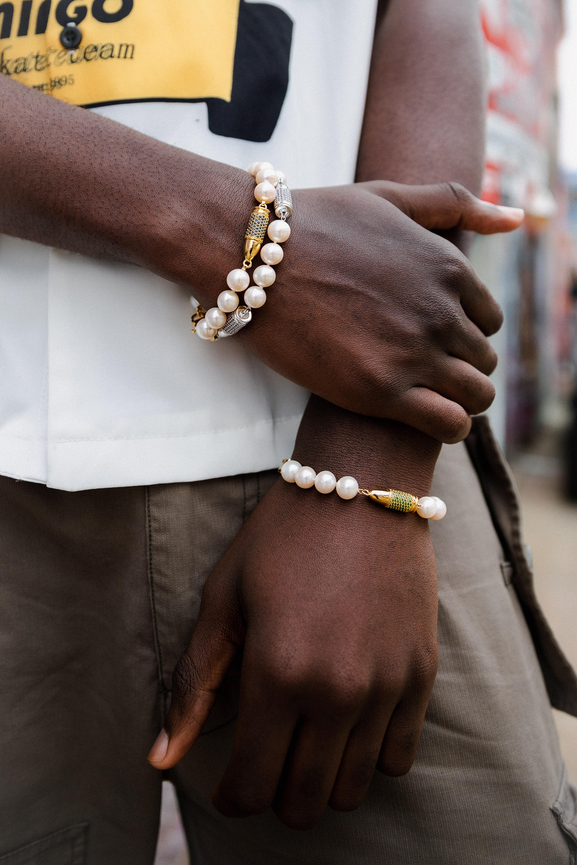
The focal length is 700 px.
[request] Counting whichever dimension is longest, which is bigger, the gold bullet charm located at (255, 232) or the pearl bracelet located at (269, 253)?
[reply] the pearl bracelet
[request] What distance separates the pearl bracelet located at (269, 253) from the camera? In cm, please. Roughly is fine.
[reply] 28 centimetres
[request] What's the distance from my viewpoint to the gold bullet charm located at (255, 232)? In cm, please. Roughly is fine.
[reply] 28 centimetres
